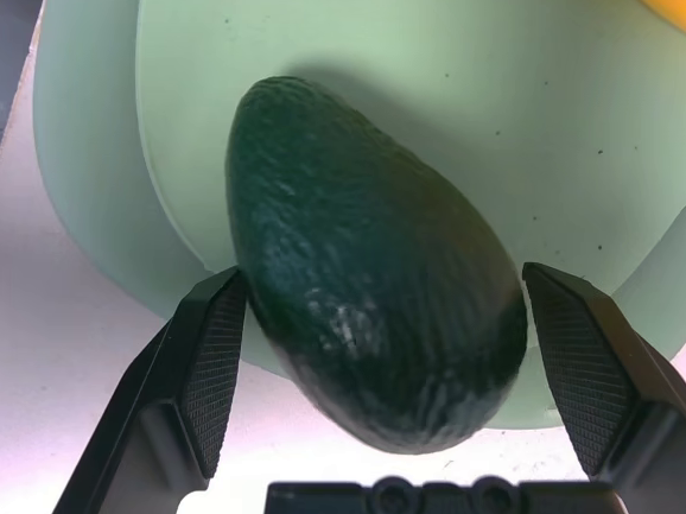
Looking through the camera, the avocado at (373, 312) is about 91mm away.
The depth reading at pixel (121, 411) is 76mm.
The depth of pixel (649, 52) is 138mm.
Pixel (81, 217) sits 143mm from the camera.
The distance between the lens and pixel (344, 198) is 97mm.
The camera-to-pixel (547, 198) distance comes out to 146mm.
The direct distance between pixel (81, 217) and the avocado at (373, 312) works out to 103mm.
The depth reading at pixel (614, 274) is 151mm.
